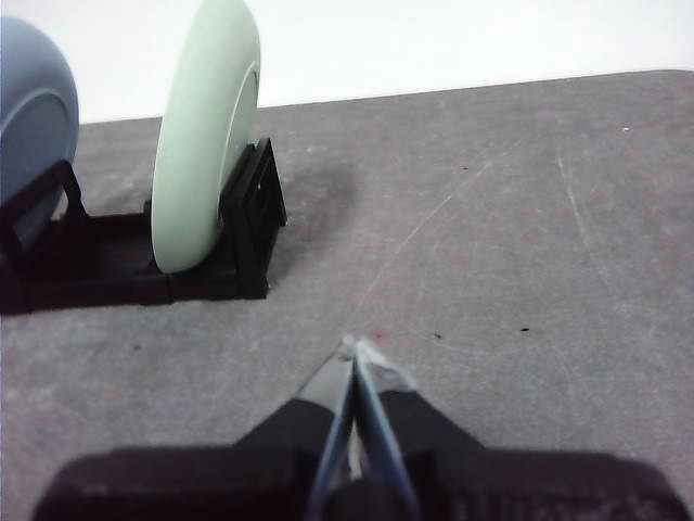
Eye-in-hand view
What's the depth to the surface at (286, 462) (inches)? About 2.2 in.
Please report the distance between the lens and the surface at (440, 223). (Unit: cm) That's 41.8 cm.
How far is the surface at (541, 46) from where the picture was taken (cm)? Somewhere near 70.2 cm.
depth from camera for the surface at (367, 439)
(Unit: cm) Maybe 10.6 cm.
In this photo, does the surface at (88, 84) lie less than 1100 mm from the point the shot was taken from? Yes
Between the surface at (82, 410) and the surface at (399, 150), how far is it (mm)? Around 409 mm, point to point.
